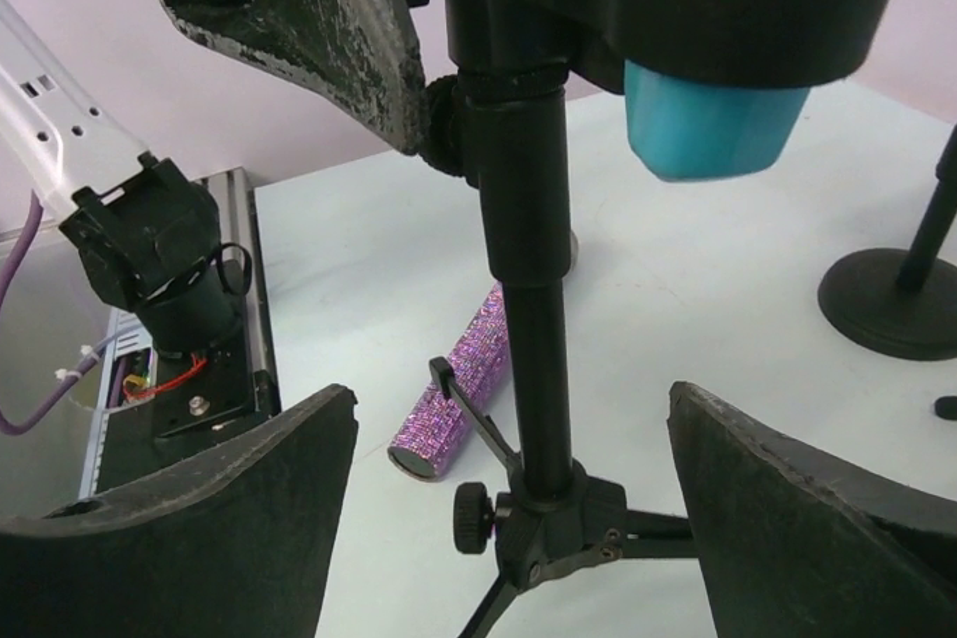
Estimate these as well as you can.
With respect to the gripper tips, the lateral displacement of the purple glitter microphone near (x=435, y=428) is 47 mm left.
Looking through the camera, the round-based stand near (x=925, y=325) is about 409 mm away.
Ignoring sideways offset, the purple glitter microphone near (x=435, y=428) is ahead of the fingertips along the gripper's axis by 104 mm.
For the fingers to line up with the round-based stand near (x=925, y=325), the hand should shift 283 mm right.
